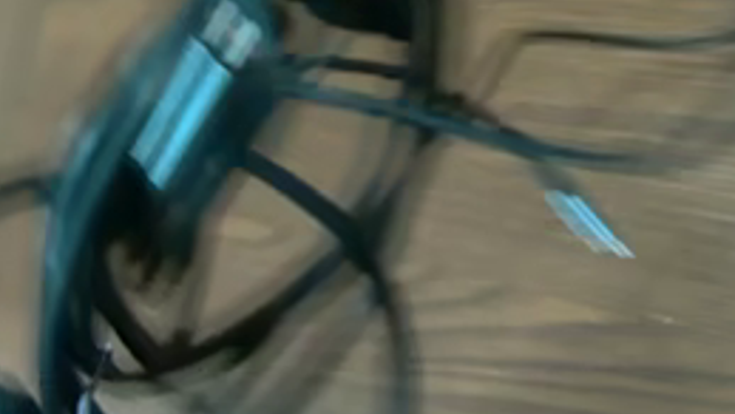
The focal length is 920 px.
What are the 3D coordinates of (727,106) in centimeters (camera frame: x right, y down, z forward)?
(15.5, -4.3, 38.7)

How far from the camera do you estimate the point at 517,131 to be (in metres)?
0.465

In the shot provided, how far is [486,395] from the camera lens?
0.445 m

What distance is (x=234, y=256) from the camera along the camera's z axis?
612mm

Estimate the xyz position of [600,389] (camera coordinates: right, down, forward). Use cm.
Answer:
(10.2, 8.0, 40.4)

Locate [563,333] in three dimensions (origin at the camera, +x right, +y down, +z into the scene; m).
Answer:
(0.090, 0.057, 0.422)

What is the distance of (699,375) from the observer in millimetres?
374

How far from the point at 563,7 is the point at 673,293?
15.9 centimetres

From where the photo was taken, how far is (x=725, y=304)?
372mm

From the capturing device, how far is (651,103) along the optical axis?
0.415 meters

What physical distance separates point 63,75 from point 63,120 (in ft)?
0.165

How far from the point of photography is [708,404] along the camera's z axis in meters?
0.368

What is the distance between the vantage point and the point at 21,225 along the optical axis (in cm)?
85.0

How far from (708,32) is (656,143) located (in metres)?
0.054

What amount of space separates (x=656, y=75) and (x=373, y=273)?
19.1cm

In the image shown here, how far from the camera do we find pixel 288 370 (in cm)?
55.1

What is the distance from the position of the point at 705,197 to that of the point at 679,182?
14 millimetres
